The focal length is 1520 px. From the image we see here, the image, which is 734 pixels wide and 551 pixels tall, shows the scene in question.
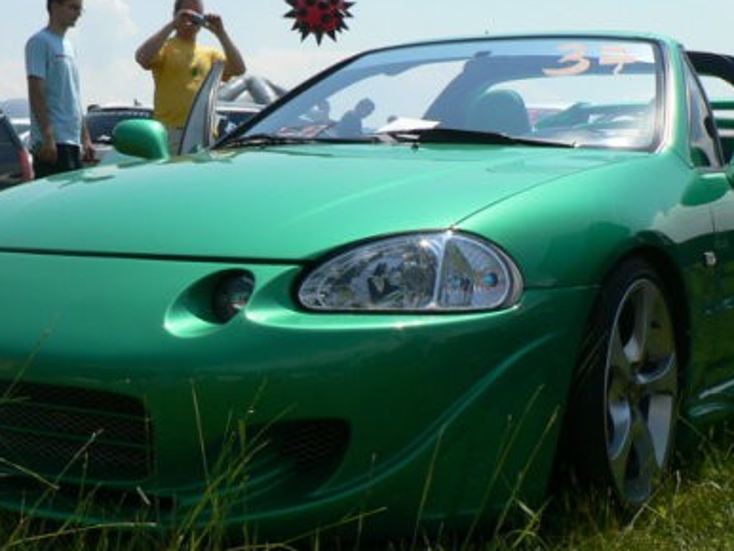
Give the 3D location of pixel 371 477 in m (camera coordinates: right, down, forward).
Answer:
(0.01, 0.39, 2.93)

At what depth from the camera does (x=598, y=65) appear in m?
4.38

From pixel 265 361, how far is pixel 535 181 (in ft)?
2.79

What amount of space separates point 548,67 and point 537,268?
4.79 feet

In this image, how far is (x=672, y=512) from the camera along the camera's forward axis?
3348mm

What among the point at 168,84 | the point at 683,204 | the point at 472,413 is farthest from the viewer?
the point at 168,84

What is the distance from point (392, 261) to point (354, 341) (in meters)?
0.22

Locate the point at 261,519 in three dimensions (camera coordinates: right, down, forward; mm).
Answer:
(-202, 468, 2912)

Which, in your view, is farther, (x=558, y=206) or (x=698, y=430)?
(x=698, y=430)

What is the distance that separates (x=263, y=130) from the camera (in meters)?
4.55

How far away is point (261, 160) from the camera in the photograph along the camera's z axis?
12.7 ft

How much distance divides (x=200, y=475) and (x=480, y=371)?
1.90ft

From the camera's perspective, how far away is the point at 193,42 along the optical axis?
8.55 meters

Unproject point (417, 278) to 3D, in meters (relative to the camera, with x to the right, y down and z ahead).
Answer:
(0.10, 0.01, 3.02)

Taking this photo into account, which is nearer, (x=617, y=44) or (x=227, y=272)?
(x=227, y=272)

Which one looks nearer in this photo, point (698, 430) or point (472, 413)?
point (472, 413)

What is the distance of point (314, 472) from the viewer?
298 centimetres

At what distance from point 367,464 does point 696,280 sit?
1.24 m

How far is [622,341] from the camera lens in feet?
11.4

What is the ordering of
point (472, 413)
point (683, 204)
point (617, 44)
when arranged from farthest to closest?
point (617, 44), point (683, 204), point (472, 413)

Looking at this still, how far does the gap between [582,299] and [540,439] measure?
32 centimetres

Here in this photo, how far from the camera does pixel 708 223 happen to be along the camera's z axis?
3912 millimetres

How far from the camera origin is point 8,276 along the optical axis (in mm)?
3245
